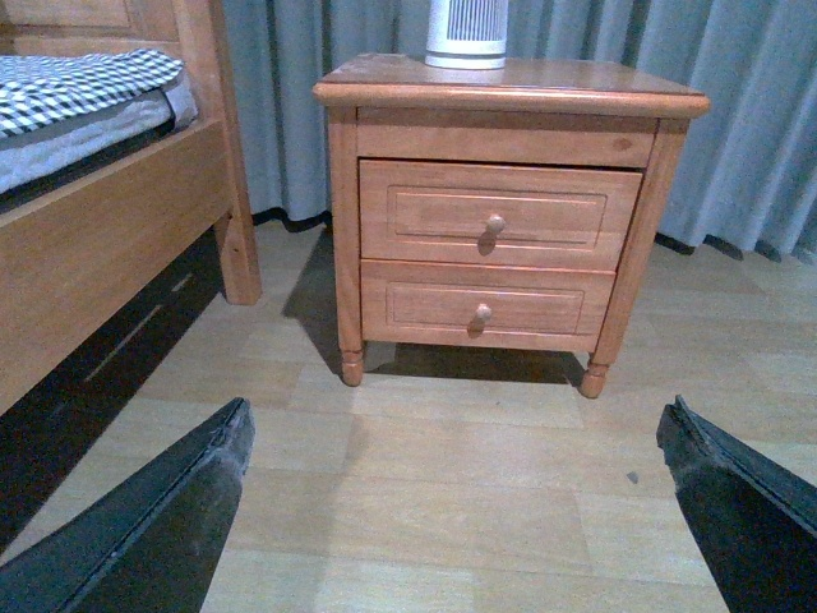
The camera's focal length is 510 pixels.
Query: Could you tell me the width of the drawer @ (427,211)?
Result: Maybe 13.6 cm.
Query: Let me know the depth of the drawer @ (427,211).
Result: Maybe 68.7 cm.
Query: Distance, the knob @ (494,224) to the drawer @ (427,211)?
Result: Approximately 9.2 cm.
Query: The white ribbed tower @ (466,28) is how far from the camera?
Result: Its depth is about 71.2 cm.
